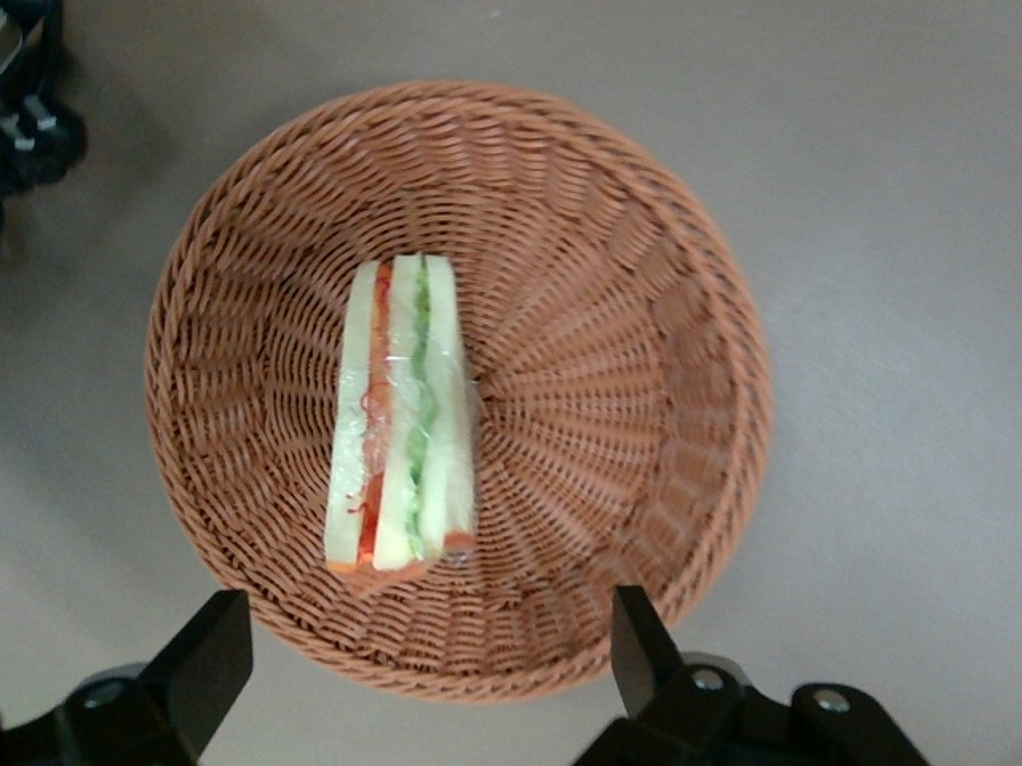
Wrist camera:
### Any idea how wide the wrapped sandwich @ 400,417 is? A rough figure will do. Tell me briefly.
In reality, the wrapped sandwich @ 400,417 is 57 millimetres wide.

